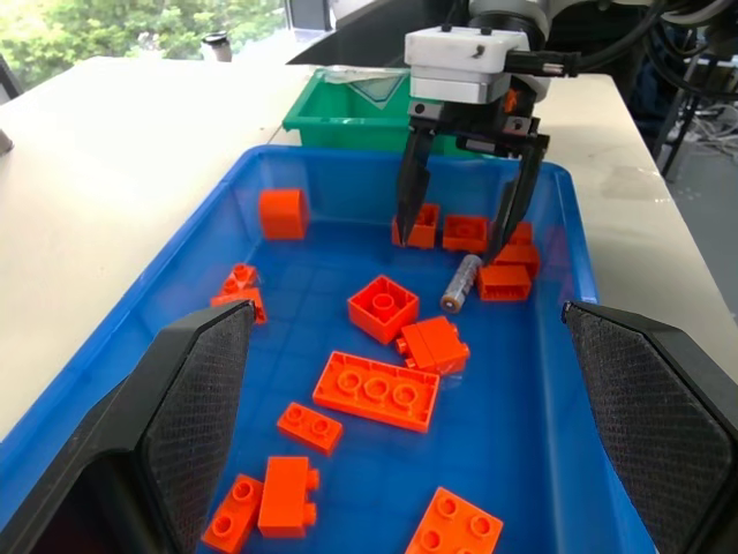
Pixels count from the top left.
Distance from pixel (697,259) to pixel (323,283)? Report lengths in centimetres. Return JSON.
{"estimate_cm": 27.2}
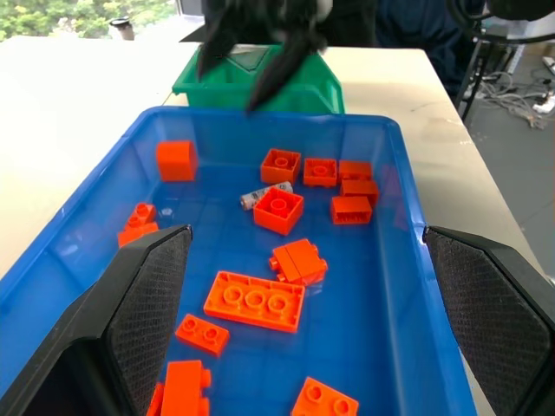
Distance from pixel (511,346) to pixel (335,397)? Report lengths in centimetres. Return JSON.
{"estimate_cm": 13.3}
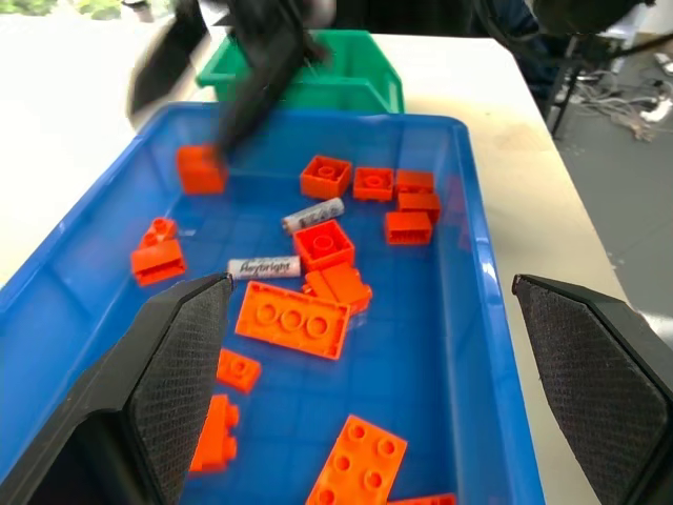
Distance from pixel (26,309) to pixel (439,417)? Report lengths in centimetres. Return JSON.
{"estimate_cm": 20.0}
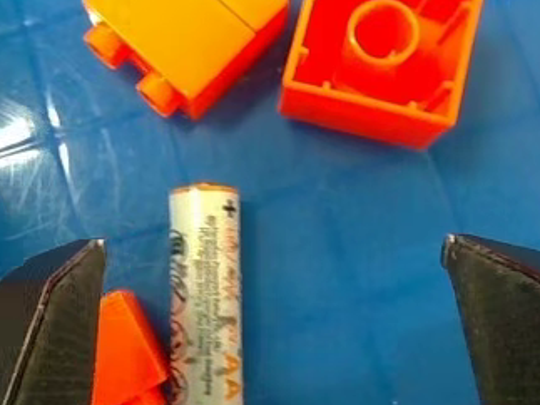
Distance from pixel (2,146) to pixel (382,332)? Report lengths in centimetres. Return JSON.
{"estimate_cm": 8.9}
